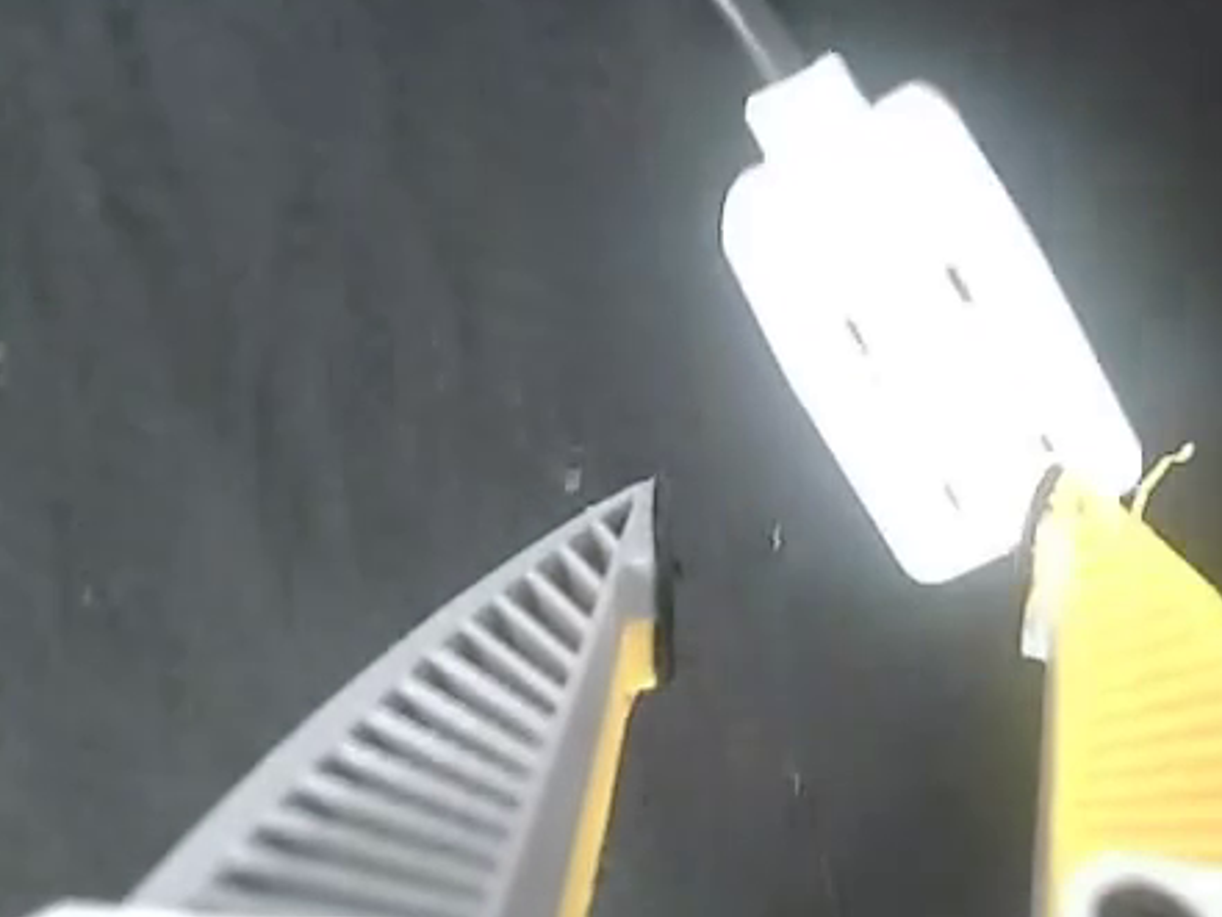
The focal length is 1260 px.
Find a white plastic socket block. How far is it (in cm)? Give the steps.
Position in the image: (896, 278)
Edges: (786, 370), (1035, 243)
Apparent size = sqrt((1035 - 786)^2 + (370 - 243)^2) = 280 px
Actual size: about 3.4 cm
Depth = focal length * actual size / apparent size = 1260 * 3.4 / 280 = 15.3 cm
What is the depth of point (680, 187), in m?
0.148
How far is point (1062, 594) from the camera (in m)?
0.110
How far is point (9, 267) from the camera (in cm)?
14.9
